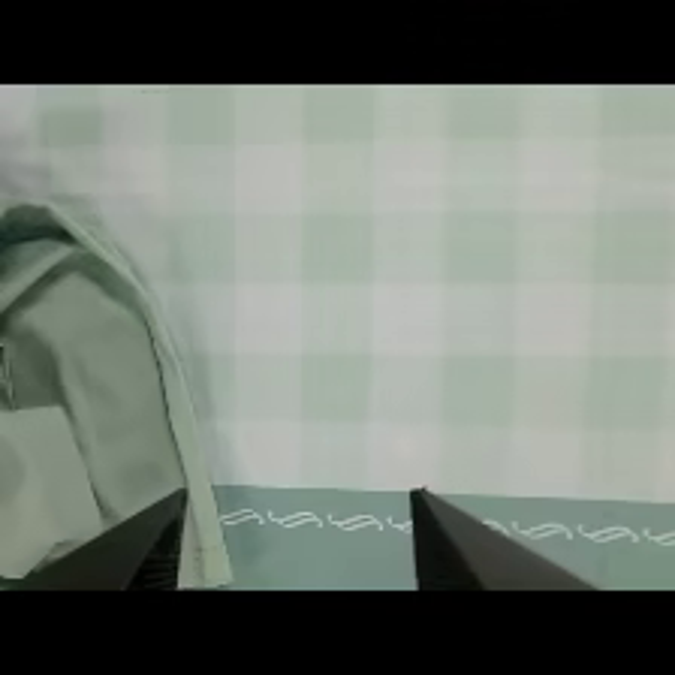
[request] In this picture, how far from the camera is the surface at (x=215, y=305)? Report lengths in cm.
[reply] About 41.5 centimeters
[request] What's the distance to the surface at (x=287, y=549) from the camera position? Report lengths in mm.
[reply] About 424 millimeters
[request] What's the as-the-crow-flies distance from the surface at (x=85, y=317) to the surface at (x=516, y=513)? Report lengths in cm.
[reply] About 28.5 centimeters
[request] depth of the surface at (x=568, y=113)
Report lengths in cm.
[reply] About 38.7 centimeters
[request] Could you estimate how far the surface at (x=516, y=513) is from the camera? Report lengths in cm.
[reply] About 40.8 centimeters
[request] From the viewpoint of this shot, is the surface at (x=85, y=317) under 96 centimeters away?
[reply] Yes
